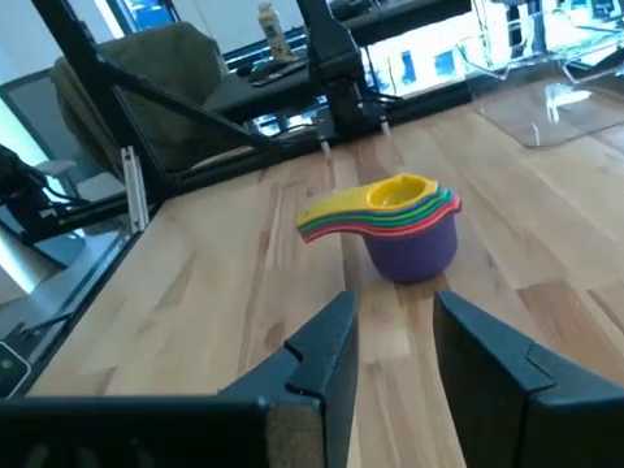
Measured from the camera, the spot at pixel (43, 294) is 3.07 meters away.
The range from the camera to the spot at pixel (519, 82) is 0.45 meters.
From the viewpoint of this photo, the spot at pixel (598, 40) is 0.41 meters away.
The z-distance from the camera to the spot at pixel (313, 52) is 0.65 meters.
